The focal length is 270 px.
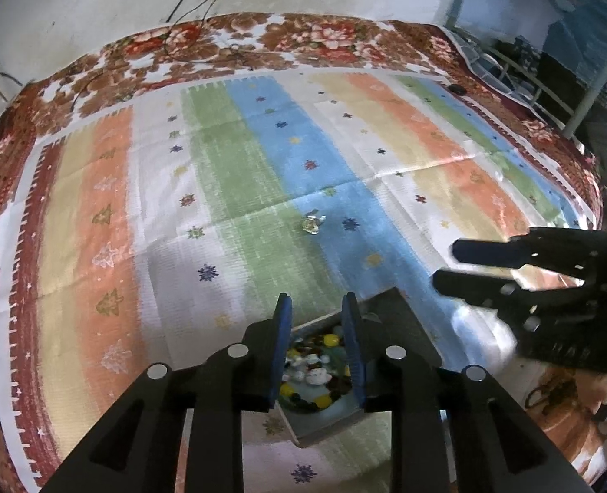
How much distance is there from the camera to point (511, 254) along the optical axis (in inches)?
5.27

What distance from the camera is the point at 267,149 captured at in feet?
1.320

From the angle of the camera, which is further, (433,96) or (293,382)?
(433,96)

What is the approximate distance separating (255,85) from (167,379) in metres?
0.615

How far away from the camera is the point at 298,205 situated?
1.154 ft

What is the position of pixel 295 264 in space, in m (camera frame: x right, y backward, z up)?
(-0.009, -0.308, -0.020)

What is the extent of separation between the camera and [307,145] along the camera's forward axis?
1.372 ft

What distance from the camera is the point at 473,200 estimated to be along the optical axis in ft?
1.347

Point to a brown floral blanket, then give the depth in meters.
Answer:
[311,36], 0.698 meters

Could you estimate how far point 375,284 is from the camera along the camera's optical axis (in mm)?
304

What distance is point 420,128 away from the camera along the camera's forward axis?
0.512m

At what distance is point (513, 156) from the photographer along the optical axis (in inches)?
21.33

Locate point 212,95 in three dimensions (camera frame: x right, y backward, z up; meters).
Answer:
(-0.200, -0.483, 0.322)

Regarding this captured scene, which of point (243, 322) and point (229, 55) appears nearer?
point (243, 322)

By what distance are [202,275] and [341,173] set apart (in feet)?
0.817

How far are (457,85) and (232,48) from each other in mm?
828

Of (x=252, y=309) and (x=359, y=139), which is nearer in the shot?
(x=252, y=309)

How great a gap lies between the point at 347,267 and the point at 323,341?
4.03 inches
